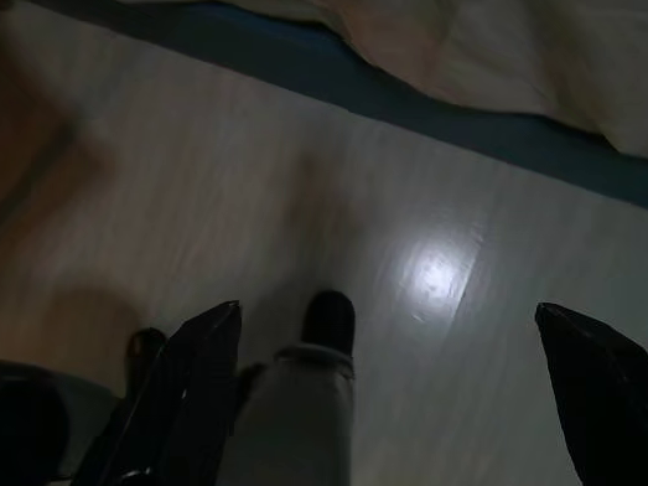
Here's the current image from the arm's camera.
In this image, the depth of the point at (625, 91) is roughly 32cm.
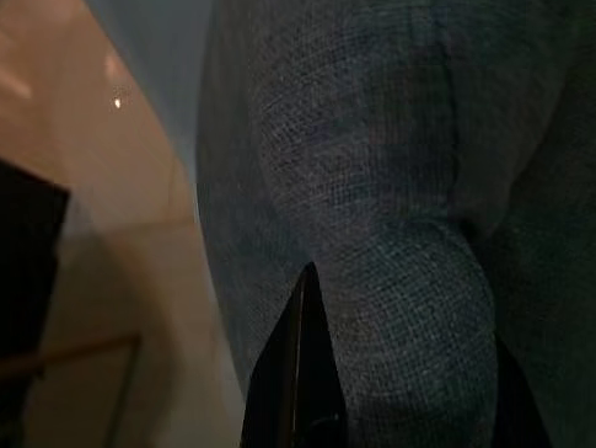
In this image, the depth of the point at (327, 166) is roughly 7cm.
